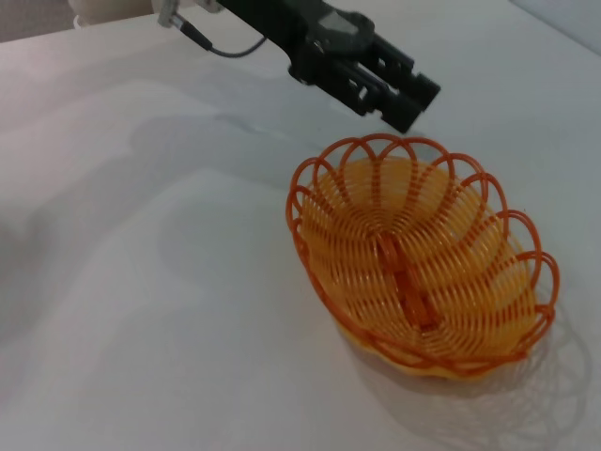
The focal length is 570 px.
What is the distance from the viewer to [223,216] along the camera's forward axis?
1.272ft

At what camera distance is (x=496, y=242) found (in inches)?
12.82

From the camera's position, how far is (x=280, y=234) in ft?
1.216

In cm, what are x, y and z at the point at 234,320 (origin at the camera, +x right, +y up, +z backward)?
(-4.1, -5.3, -32.1)

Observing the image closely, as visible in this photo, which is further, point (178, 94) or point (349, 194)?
point (178, 94)

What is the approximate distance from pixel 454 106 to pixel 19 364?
0.362 m

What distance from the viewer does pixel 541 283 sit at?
327 millimetres

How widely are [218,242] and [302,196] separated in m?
0.065

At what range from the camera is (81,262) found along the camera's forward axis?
364 millimetres

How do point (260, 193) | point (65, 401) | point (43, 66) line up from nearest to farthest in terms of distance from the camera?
point (65, 401) → point (260, 193) → point (43, 66)

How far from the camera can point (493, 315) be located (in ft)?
0.988

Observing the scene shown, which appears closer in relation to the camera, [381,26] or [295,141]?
[295,141]

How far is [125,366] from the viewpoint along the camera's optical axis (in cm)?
30.3

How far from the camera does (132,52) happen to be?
58.9 centimetres

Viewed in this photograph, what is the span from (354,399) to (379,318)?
0.156 feet

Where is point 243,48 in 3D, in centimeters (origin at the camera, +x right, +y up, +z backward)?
(-6.4, 18.1, -57.8)

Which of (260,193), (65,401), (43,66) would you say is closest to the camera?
(65,401)

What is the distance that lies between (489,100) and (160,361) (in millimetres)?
334

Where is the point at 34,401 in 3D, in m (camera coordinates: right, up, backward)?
(-0.138, -0.089, -0.292)

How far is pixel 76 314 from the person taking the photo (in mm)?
332

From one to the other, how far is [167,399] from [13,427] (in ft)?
0.247

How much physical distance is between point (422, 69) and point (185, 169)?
0.236 m

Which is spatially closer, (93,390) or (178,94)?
(93,390)
